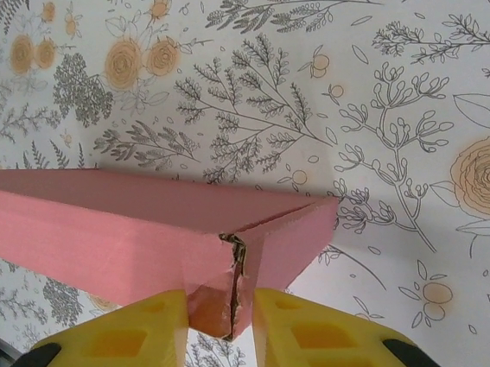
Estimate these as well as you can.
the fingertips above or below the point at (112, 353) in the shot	above
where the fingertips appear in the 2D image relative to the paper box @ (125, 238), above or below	below
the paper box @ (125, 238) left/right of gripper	left
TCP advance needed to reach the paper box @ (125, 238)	2 centimeters
